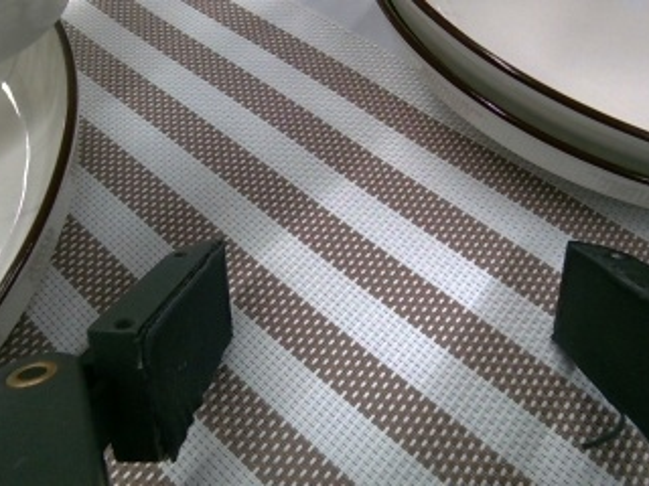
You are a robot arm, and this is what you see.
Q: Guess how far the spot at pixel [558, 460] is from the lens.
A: Somewhere near 3.3 inches.
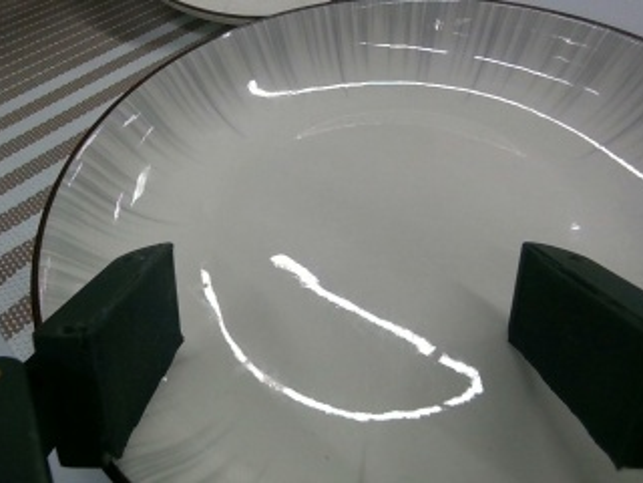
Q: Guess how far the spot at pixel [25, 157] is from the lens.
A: Somewhere near 7.3 inches.
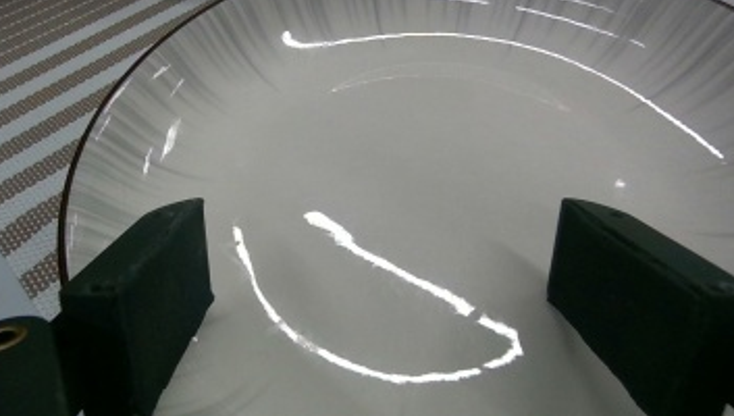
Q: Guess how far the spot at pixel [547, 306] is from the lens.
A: Somewhere near 4.2 inches.
